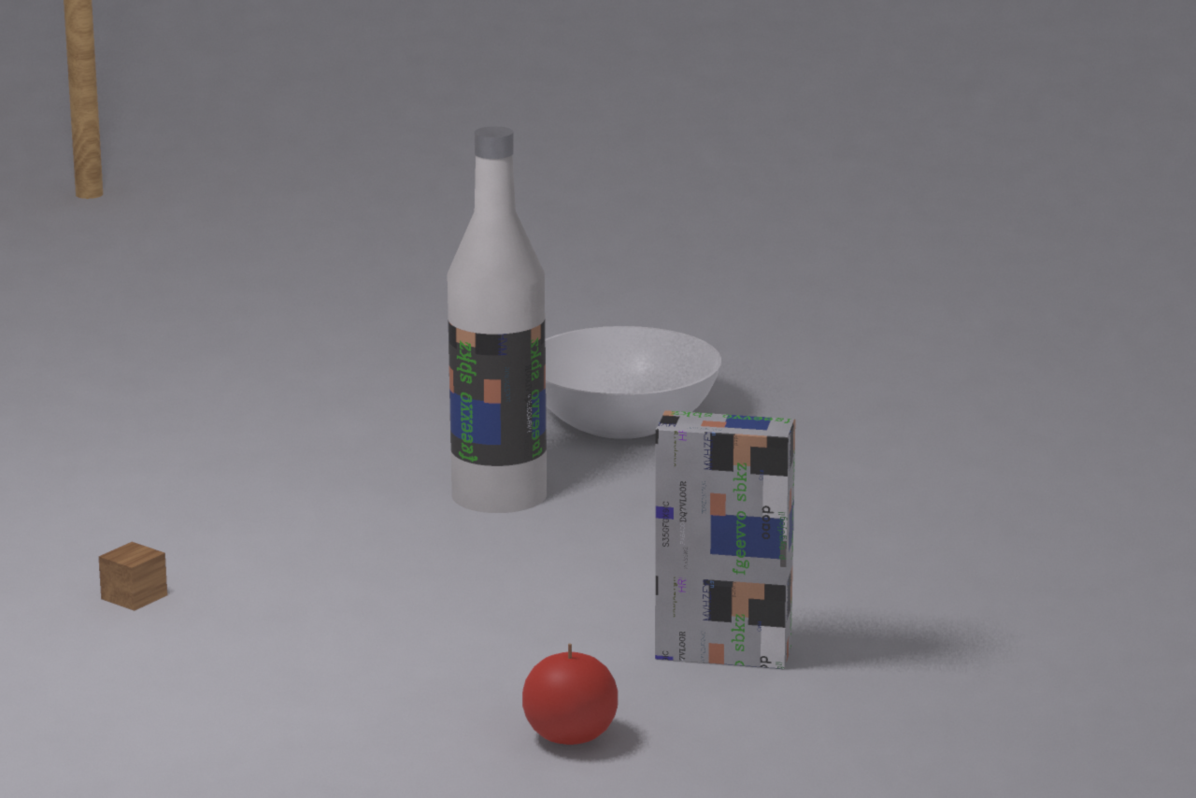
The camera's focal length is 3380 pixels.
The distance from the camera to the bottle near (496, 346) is 2.61m.
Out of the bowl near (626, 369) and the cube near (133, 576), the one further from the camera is the bowl.
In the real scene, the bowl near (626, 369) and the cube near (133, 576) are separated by 0.57m, point to point.
